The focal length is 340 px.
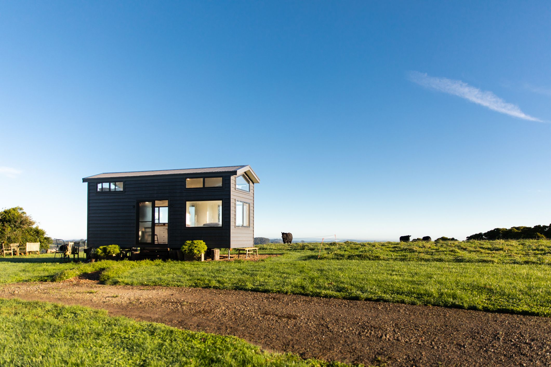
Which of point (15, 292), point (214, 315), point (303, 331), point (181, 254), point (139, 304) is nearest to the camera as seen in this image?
point (303, 331)

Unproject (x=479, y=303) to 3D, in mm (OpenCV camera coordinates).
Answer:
(3719, 2184, 6238)

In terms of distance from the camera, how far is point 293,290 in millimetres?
7684

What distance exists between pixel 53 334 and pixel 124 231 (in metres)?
12.1

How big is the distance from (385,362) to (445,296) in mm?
3611

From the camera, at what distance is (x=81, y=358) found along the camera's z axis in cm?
379

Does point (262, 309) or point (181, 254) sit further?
point (181, 254)

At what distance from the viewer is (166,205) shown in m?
16.3

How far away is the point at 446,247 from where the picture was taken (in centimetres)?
1702

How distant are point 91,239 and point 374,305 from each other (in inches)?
575

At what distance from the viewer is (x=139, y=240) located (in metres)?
16.1

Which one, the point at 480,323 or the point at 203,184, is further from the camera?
the point at 203,184

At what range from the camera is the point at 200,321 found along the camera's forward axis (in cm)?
554

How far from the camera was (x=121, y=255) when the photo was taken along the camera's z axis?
51.5 feet

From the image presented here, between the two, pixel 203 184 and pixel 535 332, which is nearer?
pixel 535 332

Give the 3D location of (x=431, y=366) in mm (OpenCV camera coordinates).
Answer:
(1695, 1987, 3725)

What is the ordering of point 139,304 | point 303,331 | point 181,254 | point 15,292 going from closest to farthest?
point 303,331 < point 139,304 < point 15,292 < point 181,254

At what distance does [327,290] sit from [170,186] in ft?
33.9

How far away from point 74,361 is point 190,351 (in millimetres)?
1220

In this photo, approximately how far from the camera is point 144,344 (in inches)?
165

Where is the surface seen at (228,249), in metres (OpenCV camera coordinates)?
(-2.12, 3.00, 15.47)

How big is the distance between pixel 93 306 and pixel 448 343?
6200mm

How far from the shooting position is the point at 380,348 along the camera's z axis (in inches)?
167
